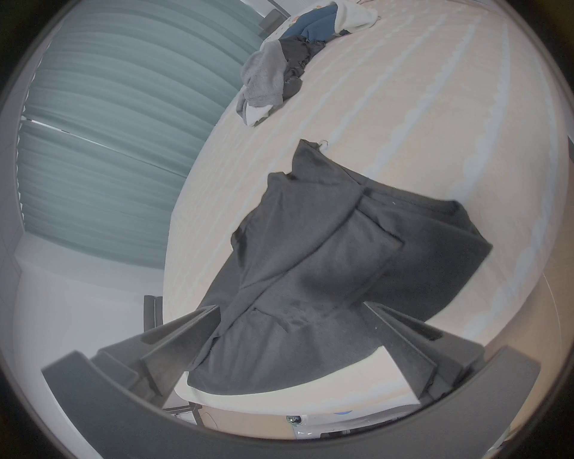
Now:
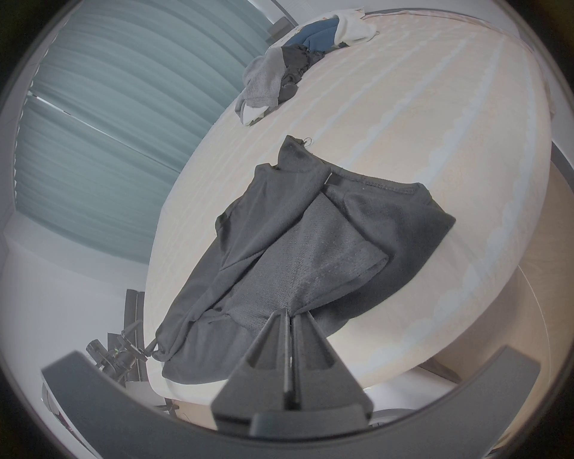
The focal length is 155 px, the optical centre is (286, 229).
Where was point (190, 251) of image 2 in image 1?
[206, 262]
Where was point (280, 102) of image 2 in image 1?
[285, 99]
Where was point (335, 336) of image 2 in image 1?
[369, 358]
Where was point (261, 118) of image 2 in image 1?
[266, 117]
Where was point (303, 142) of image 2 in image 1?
[318, 145]
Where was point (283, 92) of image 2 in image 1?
[287, 88]
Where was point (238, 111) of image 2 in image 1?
[239, 111]
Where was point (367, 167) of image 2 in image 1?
[397, 178]
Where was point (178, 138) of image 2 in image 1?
[180, 143]
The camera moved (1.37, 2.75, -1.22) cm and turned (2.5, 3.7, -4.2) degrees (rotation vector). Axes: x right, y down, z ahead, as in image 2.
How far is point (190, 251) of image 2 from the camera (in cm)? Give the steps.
In image 1: (206, 262)
Lens distortion: too large to triangulate
Estimated depth ≈ 34.7 cm
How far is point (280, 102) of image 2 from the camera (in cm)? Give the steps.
In image 1: (285, 99)
Lens distortion: too large to triangulate
Estimated depth ≈ 31.5 cm
